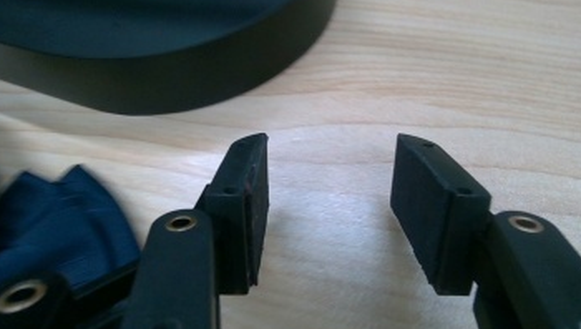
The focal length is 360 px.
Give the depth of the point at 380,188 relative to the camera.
roughly 4.7 inches
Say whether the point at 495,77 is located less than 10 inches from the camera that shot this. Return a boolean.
true
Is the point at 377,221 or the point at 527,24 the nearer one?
the point at 377,221
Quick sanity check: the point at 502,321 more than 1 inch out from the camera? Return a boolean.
true
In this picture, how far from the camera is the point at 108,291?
roughly 2.5 inches
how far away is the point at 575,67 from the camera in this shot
roughly 5.4 inches
